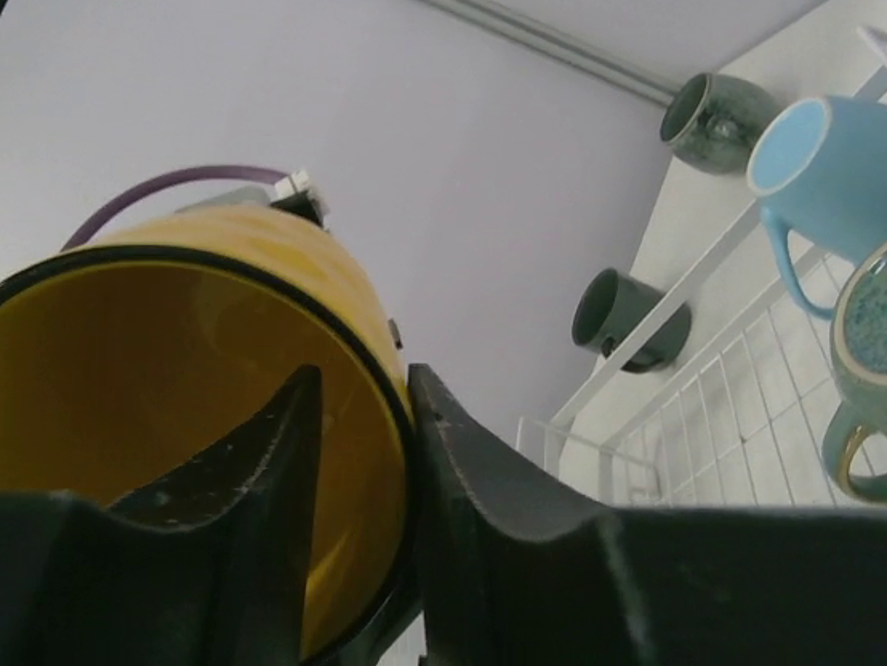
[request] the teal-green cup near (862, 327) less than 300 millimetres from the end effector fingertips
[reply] yep
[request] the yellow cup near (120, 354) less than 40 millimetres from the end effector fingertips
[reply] nope
